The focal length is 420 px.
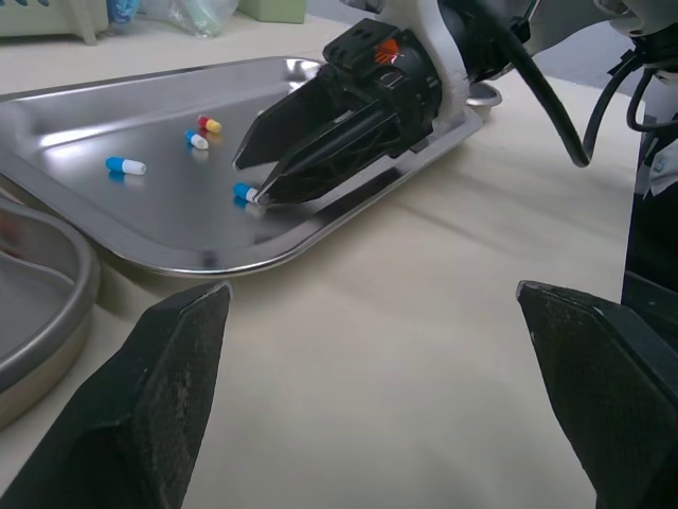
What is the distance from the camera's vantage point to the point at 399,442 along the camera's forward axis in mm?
123

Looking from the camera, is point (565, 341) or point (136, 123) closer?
point (565, 341)

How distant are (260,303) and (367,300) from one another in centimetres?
4.3

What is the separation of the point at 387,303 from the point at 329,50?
0.124 metres

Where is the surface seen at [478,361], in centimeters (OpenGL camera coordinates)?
(5.0, -3.9, -15.3)

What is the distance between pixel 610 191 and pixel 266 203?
254 mm

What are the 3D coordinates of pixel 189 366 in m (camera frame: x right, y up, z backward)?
(-0.028, -0.020, -0.075)

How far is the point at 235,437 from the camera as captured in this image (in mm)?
116

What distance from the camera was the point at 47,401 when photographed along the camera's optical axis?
0.118m

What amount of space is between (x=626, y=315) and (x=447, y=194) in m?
0.194

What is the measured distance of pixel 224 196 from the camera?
22.0cm

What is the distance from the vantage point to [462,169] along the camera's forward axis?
0.296 metres

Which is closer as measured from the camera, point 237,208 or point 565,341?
point 565,341

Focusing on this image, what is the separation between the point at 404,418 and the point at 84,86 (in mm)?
277

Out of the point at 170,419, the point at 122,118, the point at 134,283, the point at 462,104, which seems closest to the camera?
the point at 170,419

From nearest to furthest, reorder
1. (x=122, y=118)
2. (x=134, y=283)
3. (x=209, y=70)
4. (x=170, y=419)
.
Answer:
(x=170, y=419) → (x=134, y=283) → (x=122, y=118) → (x=209, y=70)

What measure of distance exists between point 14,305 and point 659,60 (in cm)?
32.0

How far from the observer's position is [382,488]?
112mm

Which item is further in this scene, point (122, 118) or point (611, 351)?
point (122, 118)

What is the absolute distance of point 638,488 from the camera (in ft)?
0.207

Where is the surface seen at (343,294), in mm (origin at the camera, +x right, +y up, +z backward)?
(0, -17, -172)

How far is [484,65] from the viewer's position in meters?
0.201

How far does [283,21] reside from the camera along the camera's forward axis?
71.2 cm
